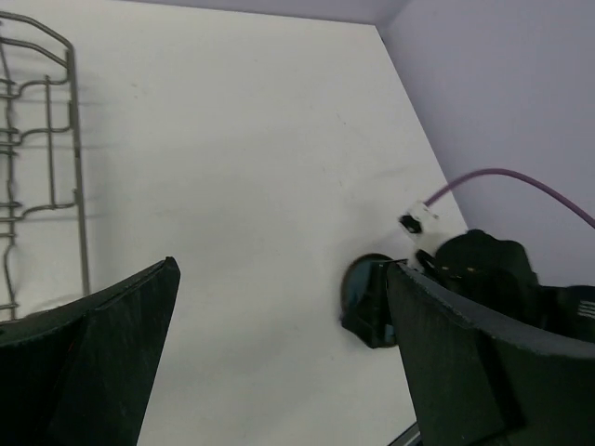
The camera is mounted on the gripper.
Measure how far the dish rack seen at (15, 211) is from the gripper's fingertips.
=> 35.7 centimeters
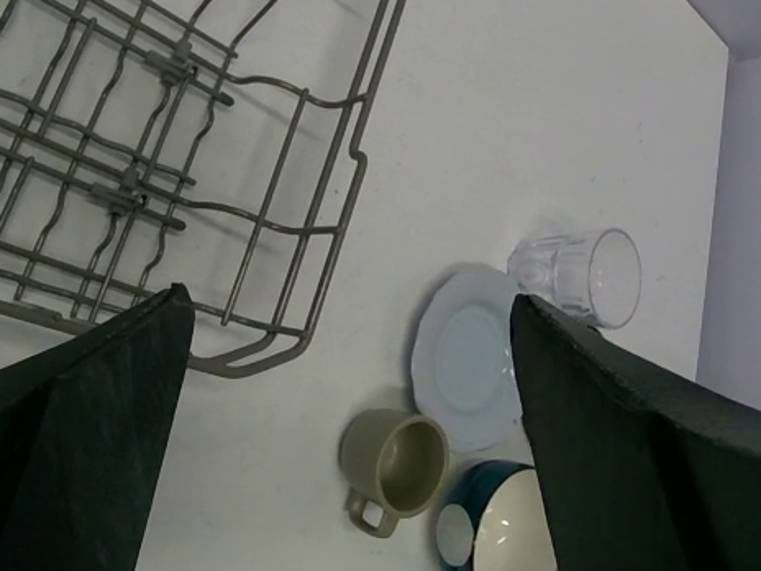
Measure how far the pale blue plate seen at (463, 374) is from the gripper's fingertips.
=> 40.1 centimeters
